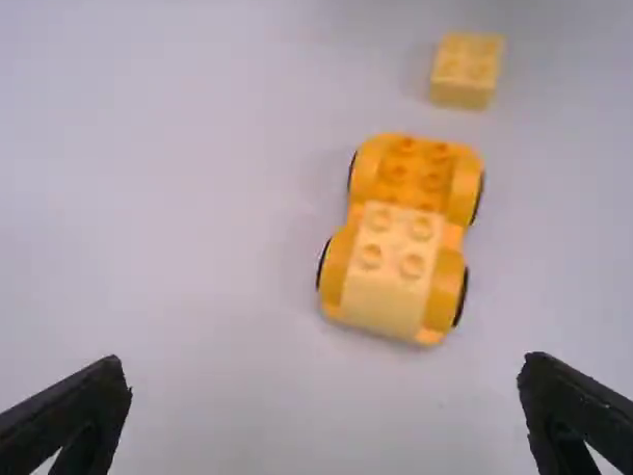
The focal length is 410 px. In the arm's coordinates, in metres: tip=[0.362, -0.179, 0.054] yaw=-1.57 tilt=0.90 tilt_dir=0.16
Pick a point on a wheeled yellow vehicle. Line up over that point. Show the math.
Wheeled yellow vehicle: pixel (393, 272)
Going straight down, the gripper lands at: (366, 393)
Error right in the image ≈ 0.017 m
Error up in the image ≈ 0.041 m
Image right, in the arm's axes = (cos(yaw), sin(yaw)) = (cos(-1.57), sin(-1.57)) = (0.001, -1.000)
Image up, in the arm's axes = (-sin(yaw), cos(yaw)) = (1.000, 0.001)
Move = error right · image right + error up · image up = 0.017 · (0.001, -1.000) + 0.041 · (1.000, 0.001) = (0.041, -0.017) m
New position = tip + move = (0.362, -0.179) + (0.041, -0.017) = (0.403, -0.196) m
Length of the move = √(0.041² + (-0.017)²) = 0.044 m
Lined up before the move (within 0.02 m)? 0.044 ≥ 0.02, so no
